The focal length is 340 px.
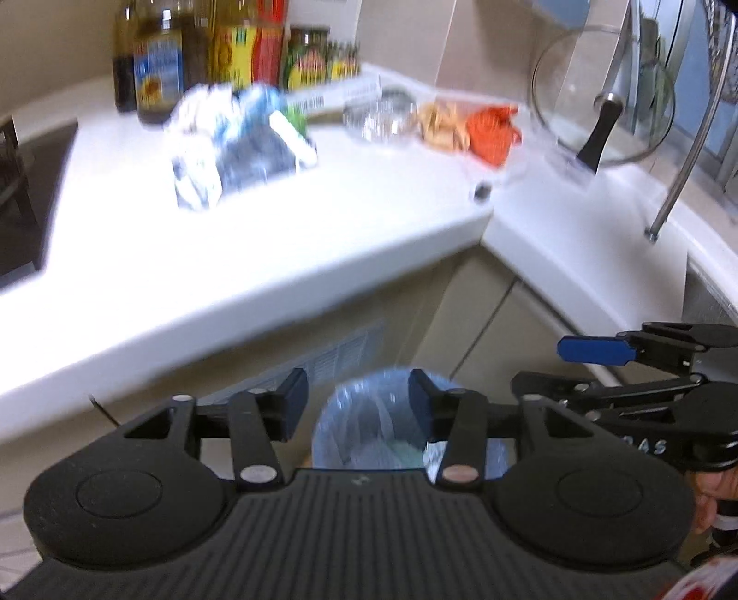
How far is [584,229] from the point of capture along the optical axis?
33.9cm

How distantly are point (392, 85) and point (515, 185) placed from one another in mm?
274

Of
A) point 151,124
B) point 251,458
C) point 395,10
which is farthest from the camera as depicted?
point 395,10

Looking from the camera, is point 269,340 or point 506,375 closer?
point 269,340

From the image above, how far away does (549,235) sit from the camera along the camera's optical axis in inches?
11.98

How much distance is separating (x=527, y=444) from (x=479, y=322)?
0.355 metres

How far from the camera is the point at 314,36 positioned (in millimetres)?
429

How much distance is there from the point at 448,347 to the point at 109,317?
0.415 meters

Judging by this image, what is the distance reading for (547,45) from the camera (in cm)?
49.6

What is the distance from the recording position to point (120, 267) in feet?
0.623

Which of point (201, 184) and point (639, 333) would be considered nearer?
point (639, 333)

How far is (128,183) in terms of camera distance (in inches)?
10.28

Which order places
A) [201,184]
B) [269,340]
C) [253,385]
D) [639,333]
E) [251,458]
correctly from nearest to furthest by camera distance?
[251,458] < [639,333] < [201,184] < [269,340] < [253,385]

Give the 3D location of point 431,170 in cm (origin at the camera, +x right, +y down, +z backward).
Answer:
(7.9, -13.3, -35.6)

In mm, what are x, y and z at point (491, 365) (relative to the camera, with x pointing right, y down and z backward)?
(168, 93, -407)

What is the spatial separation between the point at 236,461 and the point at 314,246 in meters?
0.180

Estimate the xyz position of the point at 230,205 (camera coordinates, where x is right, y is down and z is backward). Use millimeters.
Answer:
(-101, -68, -253)

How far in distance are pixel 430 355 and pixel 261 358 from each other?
11.65 inches

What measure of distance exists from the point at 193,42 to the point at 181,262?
0.321m

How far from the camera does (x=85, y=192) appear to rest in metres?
0.245

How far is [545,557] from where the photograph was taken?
35mm

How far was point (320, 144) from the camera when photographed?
35.8cm
